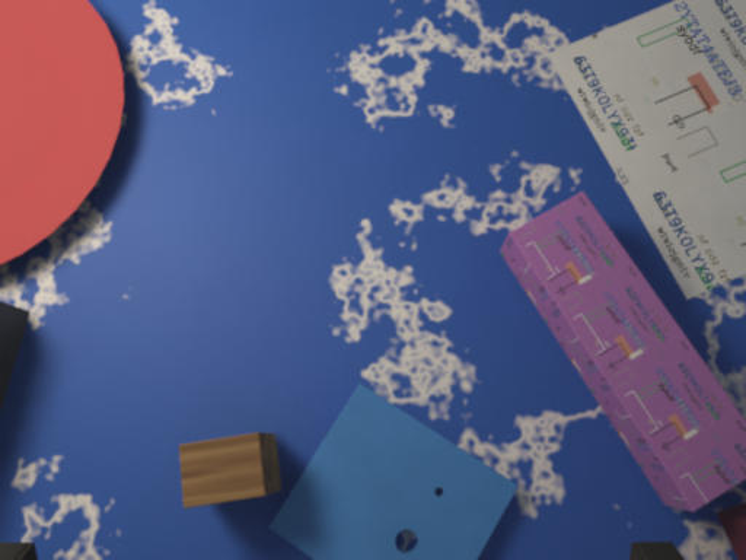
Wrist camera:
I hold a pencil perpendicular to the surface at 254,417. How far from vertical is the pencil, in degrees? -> 0
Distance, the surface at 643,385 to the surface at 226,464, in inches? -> 9.9
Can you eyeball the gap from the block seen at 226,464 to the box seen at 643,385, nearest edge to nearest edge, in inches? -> 7.7
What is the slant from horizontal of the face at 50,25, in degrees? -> 16
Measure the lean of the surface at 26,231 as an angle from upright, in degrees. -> 74
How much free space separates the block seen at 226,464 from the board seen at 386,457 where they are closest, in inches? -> 0.3
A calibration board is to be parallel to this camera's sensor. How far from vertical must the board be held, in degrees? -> 76
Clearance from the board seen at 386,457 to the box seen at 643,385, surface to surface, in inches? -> 2.9
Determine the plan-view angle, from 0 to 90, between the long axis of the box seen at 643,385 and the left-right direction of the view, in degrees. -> 60
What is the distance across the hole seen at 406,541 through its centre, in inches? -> 0.6
